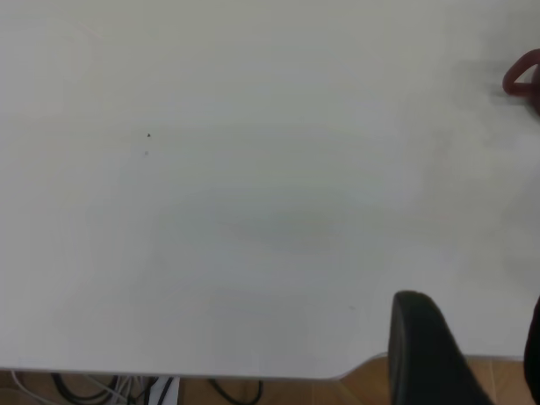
> What's the camera depth reading for pixel 317,296?
[1] 464 millimetres
[2] 331 millimetres
1
> Is the separation between pixel 120,182 and the camera under 300 millimetres?
[1] Yes
[2] No
2
> What depth would a depth sensor at the camera report for pixel 356,189?
[1] 739 millimetres
[2] 512 millimetres
2
> Pixel 356,189 to pixel 482,187, how far?
[1] 120 millimetres
[2] 171 millimetres
1
> Is pixel 464,311 nearer the camera than pixel 254,392, or is it the reverse?
[1] pixel 464,311
[2] pixel 254,392
1
> Work out how far pixel 317,296 is from pixel 120,182.
[1] 120 millimetres
[2] 213 millimetres
2
> What distance separates pixel 482,187 from the camera?
[1] 515 millimetres
[2] 266 millimetres
[3] 71 millimetres
[4] 138 millimetres
1
